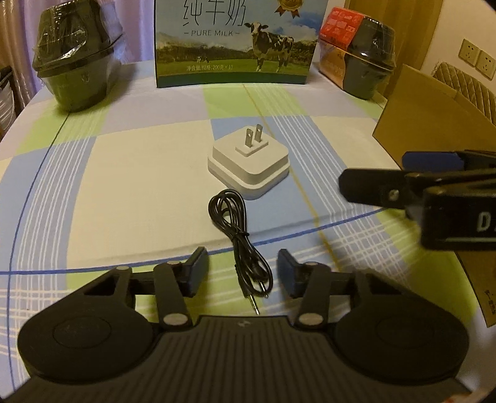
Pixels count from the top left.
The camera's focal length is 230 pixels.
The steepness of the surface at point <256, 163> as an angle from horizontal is 5 degrees.
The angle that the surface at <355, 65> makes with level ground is 77 degrees.
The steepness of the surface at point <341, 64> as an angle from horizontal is 74 degrees.
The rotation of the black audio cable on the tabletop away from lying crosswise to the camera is 64 degrees.
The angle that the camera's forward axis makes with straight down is 39 degrees.
